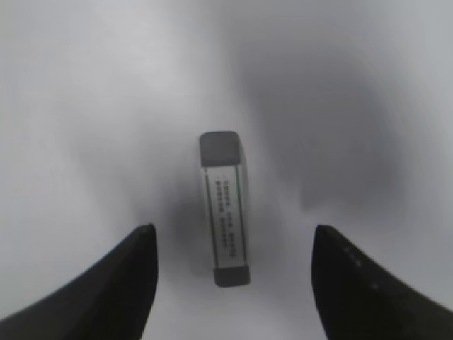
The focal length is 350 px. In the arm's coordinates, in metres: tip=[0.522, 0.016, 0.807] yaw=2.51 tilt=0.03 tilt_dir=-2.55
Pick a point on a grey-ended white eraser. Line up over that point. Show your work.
Grey-ended white eraser: pixel (221, 148)
Where the gripper would land: (232, 219)
Error right in the picture ≈ -0.005 m
Error up in the picture ≈ 0.029 m
Picture right, in the arm's axes = (cos(yaw), sin(yaw)) = (cos(2.51), sin(2.51)) = (-0.807, 0.590)
Picture up, in the arm's axes = (-sin(yaw), cos(yaw)) = (-0.590, -0.807)
Move = error right × picture right + error up × picture up = -0.005 × (-0.807, 0.590) + 0.029 × (-0.590, -0.807) = (-0.013, -0.026) m
New position = tip + move = (0.522, 0.016) + (-0.013, -0.026) = (0.509, -0.010) m
Distance to move = √((-0.013)² + (-0.026)²) = 0.029 m
Lined up before moving (within 0.02 m)? 0.029 ≥ 0.02, so no
